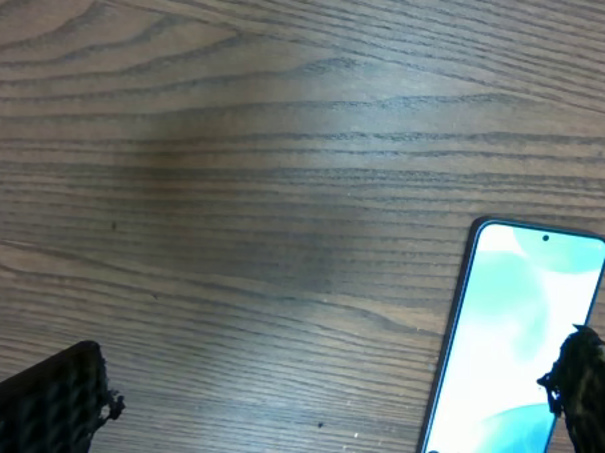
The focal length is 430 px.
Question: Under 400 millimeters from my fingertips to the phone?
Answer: Yes.

